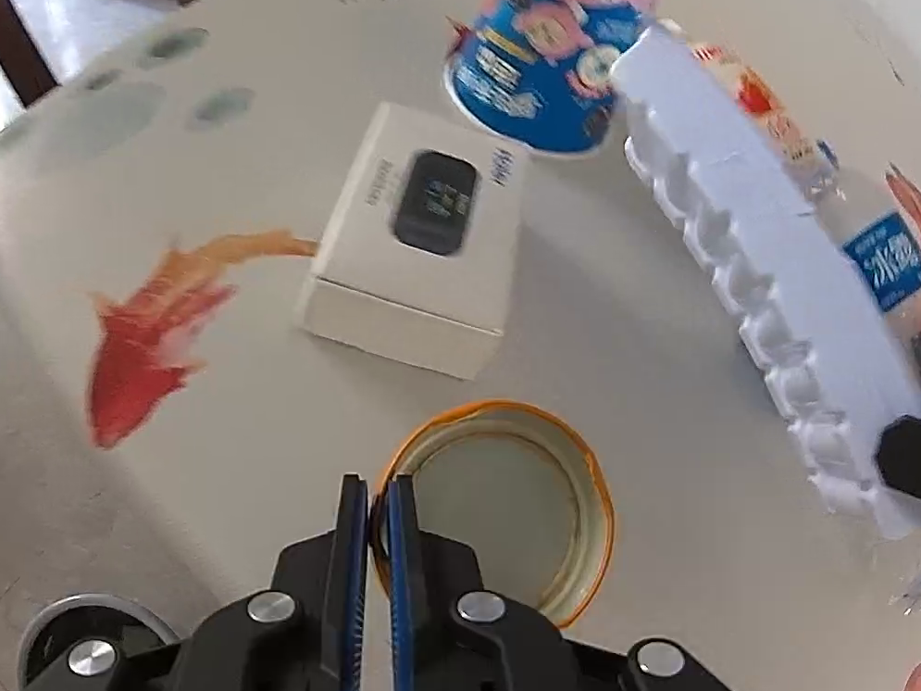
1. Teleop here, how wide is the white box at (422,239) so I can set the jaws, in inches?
Just about 2.5 inches.
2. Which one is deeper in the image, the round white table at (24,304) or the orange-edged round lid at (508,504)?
The round white table is more distant.
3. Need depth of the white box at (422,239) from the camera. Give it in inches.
About 7.5 inches from the camera.
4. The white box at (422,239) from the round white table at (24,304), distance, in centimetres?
Approximately 16.1 centimetres.
